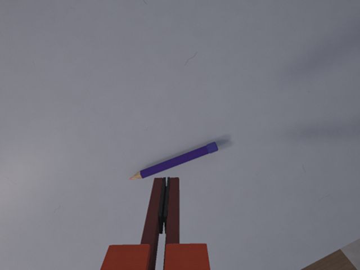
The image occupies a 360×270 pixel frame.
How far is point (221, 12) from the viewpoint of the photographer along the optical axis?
0.459ft

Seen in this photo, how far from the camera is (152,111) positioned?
17.1 cm

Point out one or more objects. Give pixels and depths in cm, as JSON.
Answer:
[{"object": "pencil", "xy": [177, 161], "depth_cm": 18.3}]

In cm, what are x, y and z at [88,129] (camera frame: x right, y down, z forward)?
(-8.7, -0.6, 17.6)

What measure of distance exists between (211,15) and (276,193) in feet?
0.65

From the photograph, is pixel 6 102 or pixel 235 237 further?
pixel 235 237

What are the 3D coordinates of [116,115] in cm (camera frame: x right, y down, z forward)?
(-5.9, -1.8, 17.1)

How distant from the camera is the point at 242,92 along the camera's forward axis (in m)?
0.17

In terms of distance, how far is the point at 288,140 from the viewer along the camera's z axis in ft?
0.61

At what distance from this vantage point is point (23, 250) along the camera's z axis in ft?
0.80

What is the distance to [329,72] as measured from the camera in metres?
0.16

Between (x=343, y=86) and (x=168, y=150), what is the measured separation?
0.17m

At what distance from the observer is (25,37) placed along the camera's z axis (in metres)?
0.14

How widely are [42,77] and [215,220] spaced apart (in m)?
0.23

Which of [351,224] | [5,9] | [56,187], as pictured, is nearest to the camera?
[5,9]

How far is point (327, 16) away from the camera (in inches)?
5.62

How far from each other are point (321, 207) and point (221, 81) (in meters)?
0.20
